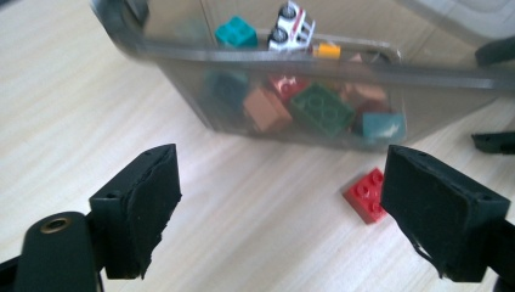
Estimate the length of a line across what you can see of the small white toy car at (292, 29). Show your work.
Real size ≈ 3.6 cm
Opposite edges: (276, 23), (311, 37)
Size in pixels = √((311 − 276)² + (37 − 23)²) = 38 px
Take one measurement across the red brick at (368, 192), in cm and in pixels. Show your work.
Real size ≈ 3.3 cm
Opposite edges: (359, 179), (385, 215)
Size in pixels = √((385 − 359)² + (215 − 179)²) = 44 px
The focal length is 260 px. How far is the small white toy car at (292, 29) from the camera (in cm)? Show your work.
Distance = focal length × real size ÷ size in pixels = 260 × 3.6 ÷ 38 = 24.6 cm
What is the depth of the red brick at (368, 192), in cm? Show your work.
Distance = focal length × real size ÷ size in pixels = 260 × 3.3 ÷ 44 = 19.5 cm
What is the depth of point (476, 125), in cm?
24.2
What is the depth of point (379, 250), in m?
0.206
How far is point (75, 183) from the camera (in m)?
0.237
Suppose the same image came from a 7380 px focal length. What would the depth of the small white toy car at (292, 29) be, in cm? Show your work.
Distance = focal length × real size ÷ size in pixels = 7380 × 3.6 ÷ 38 = 699.2 cm
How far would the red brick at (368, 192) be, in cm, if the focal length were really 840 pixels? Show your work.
Distance = focal length × real size ÷ size in pixels = 840 × 3.3 ÷ 44 = 63.0 cm
